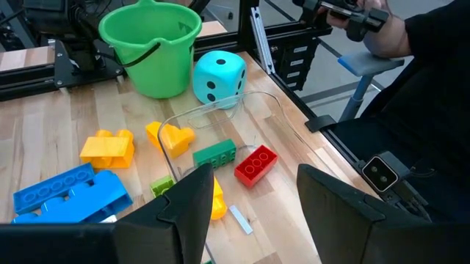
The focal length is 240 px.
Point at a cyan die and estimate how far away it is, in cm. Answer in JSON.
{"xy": [219, 77], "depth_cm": 40.6}
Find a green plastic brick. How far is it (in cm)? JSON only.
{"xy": [217, 155], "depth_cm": 34.9}
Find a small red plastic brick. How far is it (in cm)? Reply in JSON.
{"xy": [253, 168], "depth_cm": 34.9}
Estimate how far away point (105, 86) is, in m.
0.491
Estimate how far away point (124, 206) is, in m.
0.323
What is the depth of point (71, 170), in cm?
34.0
